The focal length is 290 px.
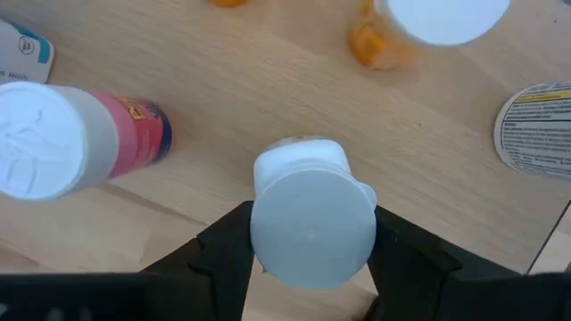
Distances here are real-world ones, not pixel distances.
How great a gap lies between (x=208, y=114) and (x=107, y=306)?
5.73 inches

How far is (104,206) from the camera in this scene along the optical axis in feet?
1.061

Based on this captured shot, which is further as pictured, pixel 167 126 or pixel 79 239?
pixel 79 239

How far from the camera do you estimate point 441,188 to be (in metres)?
0.178

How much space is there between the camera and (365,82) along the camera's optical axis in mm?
170

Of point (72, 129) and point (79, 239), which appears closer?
point (72, 129)

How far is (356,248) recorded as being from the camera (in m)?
0.089

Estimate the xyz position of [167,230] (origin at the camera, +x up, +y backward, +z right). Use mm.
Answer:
(-78, -328, -132)

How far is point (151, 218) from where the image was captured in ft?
1.071

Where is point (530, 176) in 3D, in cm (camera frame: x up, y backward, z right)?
(-0.9, -17.7, 15.3)

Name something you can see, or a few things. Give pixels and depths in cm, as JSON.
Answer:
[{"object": "cap", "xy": [266, 222], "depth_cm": 8.7}, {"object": "white bottle", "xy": [311, 222], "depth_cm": 8.7}]

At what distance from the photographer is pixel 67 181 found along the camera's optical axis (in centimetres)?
9.1

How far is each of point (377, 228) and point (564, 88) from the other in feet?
0.420

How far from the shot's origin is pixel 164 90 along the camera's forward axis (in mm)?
169

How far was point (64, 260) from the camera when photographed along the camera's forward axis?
12.99 inches

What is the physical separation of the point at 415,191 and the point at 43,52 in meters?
0.226

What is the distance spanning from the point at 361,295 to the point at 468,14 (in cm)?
32.7

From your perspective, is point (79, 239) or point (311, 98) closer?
point (311, 98)
